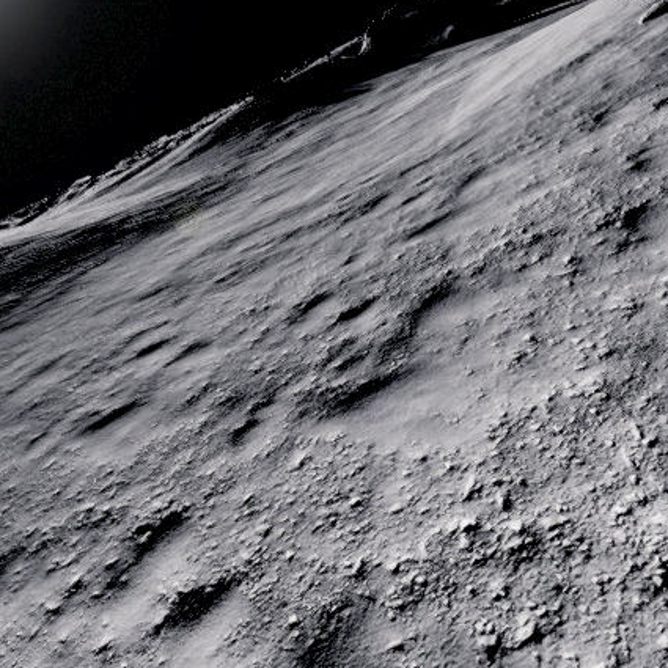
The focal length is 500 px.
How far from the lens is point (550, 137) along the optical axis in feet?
30.0

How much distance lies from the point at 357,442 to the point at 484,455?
1.14 meters

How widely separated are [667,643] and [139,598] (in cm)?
348

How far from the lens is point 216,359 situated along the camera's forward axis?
7.39m

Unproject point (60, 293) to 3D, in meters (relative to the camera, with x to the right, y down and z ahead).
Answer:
(-8.78, -1.32, 15.13)

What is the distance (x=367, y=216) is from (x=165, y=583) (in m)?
7.92

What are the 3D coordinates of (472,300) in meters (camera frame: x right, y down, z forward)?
(1.50, -0.38, 5.80)

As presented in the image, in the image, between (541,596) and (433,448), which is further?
(433,448)

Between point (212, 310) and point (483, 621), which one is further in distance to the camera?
point (212, 310)

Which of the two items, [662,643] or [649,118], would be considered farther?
[649,118]

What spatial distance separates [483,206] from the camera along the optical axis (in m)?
7.92

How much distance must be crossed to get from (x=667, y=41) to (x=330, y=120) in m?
17.7

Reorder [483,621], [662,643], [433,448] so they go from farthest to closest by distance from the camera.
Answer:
[433,448]
[483,621]
[662,643]

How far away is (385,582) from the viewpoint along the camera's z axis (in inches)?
131

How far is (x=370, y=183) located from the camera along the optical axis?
1236 cm

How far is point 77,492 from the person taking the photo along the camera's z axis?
5.75m

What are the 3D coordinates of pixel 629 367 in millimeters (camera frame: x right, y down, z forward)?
(2171, 229, 4066)

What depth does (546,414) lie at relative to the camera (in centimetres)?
399

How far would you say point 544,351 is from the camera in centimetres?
462

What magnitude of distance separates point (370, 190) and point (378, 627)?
10.1 meters

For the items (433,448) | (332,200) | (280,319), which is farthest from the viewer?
(332,200)

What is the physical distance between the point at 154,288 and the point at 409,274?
24.2ft

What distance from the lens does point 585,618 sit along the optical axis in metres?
2.74
